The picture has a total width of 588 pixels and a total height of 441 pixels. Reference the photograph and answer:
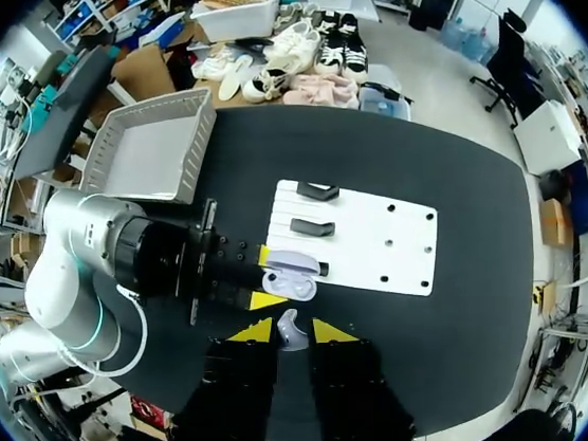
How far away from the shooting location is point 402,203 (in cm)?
36.6

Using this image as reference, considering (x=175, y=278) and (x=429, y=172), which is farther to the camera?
(x=429, y=172)

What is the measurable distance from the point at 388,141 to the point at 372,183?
4.23 inches

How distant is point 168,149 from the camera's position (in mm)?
434

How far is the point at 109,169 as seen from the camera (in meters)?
0.44

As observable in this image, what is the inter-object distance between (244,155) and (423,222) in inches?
14.07

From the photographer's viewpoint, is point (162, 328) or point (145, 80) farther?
point (145, 80)

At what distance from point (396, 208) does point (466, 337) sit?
314mm

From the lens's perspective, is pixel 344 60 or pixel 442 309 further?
pixel 344 60

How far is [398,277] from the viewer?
1.110ft

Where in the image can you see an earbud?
[291, 338]

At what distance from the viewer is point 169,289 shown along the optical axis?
0.606ft

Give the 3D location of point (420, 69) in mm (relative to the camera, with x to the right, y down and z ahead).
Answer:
(1111, -1372, 1411)

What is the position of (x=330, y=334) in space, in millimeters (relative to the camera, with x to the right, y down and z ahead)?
(16, 50, 88)

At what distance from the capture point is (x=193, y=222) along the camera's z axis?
390 mm

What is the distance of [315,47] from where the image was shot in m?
0.73

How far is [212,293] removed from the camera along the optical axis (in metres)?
0.20

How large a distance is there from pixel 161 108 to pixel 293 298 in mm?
510
